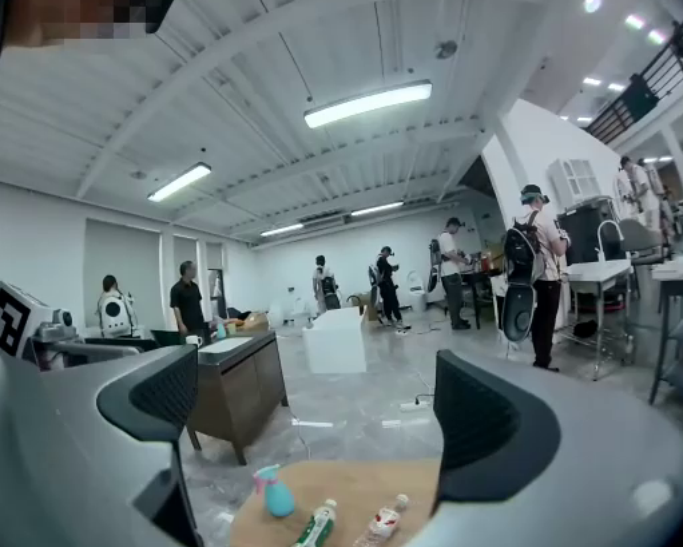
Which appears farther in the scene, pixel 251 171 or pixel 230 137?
pixel 251 171

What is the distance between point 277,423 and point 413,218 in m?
5.011

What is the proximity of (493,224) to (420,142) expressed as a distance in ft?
12.188

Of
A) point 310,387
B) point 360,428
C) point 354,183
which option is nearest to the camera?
point 360,428

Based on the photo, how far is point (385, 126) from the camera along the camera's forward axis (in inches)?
85.00

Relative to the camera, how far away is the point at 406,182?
352.6 centimetres

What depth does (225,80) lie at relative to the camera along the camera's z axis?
106.4 cm

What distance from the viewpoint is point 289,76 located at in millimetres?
1232

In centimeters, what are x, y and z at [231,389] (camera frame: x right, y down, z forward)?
(-62.7, 71.3, 101.9)

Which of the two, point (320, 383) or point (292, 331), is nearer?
point (320, 383)

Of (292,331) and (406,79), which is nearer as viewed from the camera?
(406,79)

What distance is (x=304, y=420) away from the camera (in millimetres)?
1462

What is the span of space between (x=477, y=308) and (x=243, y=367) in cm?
326.4

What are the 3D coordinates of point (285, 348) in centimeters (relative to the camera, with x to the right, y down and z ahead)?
(-99.9, 139.2, 352.2)

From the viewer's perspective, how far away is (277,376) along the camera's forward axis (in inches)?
63.07

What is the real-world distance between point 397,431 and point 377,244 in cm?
434.1

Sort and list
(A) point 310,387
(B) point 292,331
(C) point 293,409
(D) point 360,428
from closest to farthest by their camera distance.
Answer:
(D) point 360,428 → (C) point 293,409 → (A) point 310,387 → (B) point 292,331

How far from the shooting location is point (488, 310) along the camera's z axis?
3361 millimetres

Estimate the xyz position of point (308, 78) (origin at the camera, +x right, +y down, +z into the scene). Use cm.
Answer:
(-23.4, -170.2, 128.9)

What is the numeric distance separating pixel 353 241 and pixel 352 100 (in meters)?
3.894

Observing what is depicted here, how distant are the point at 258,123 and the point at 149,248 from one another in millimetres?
3213

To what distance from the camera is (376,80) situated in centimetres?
143.6

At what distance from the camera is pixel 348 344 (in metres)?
2.298
